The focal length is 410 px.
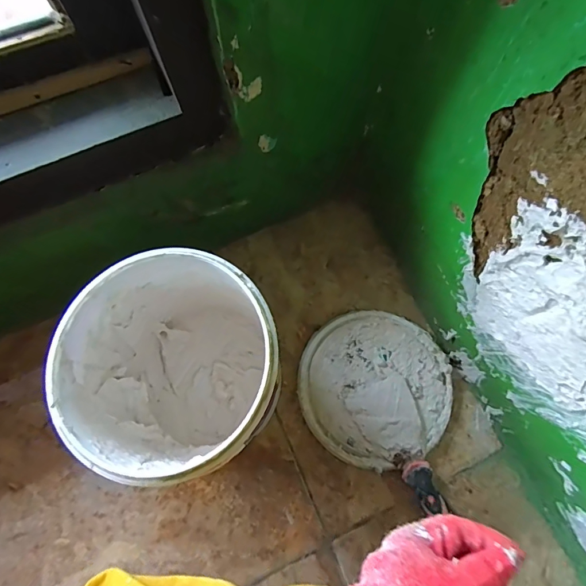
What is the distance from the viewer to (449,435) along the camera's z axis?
0.491 metres

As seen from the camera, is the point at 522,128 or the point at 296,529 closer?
the point at 522,128

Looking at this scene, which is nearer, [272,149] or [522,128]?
[522,128]

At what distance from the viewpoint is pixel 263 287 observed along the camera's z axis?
1.786 ft

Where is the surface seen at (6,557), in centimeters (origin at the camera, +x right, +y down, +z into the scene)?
(-31.3, 28.6, 46.0)

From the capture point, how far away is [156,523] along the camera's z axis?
0.467 m

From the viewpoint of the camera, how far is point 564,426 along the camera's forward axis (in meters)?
0.382

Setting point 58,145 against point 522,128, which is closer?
point 522,128

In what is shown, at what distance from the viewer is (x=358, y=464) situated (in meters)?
0.473

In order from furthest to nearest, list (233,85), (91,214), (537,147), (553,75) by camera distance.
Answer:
(91,214) → (233,85) → (537,147) → (553,75)

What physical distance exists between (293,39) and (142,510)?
0.500 meters

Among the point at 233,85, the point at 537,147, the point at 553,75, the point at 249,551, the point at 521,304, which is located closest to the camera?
the point at 553,75

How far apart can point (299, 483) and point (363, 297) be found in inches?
9.16

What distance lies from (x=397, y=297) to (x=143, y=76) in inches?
15.33

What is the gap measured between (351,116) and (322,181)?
103 millimetres

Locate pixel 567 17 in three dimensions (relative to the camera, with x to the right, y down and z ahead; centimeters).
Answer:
(15.4, -15.5, 22.0)

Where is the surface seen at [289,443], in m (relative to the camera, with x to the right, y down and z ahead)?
(-0.004, 0.174, 0.491)

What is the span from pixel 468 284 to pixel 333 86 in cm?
24.2

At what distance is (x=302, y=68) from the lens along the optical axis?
335mm

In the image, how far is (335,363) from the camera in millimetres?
501

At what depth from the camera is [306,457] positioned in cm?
48.6

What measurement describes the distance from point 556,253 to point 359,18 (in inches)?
9.54

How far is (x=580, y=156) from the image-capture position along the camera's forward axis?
25.5 cm
